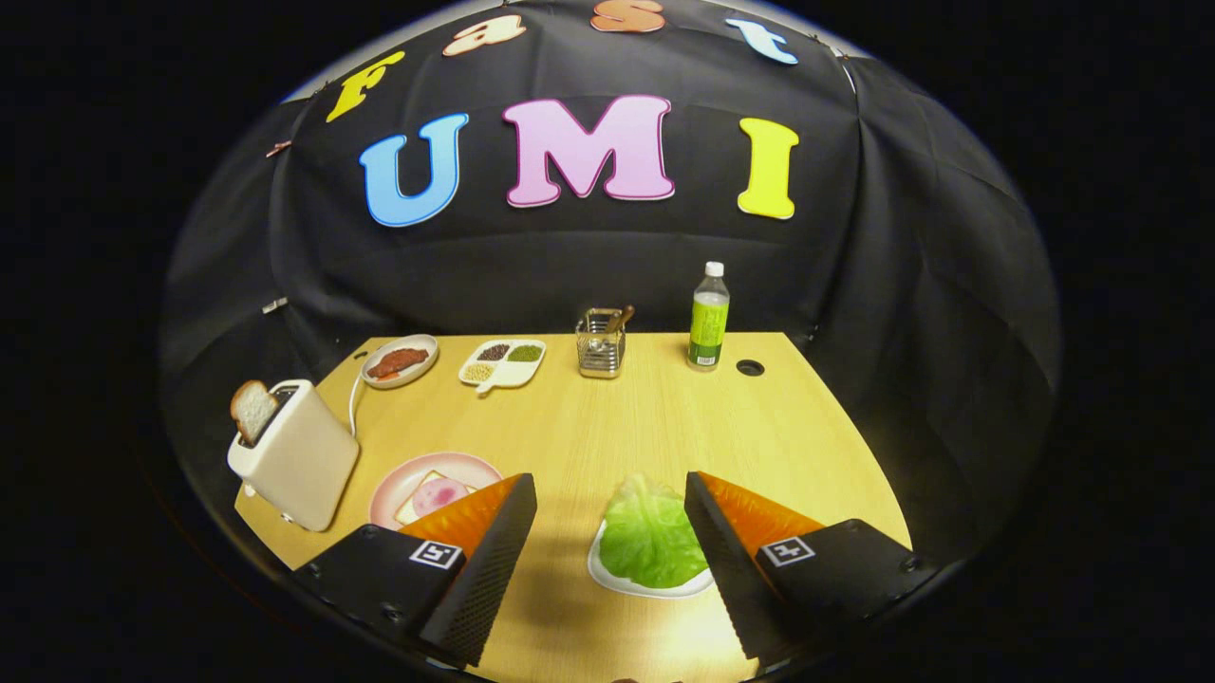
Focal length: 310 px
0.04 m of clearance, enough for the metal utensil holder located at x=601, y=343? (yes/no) No
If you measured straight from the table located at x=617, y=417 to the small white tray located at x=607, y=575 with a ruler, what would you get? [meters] The distance is about 0.272 m.
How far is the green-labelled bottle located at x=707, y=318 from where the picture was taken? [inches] Estimated at 19.5 in.
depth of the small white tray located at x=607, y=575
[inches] Around 8.7 in.
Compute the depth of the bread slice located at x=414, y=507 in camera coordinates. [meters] 0.267 m.
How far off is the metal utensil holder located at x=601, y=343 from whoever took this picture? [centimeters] The camera is 52.7 cm from the metal utensil holder located at x=601, y=343.
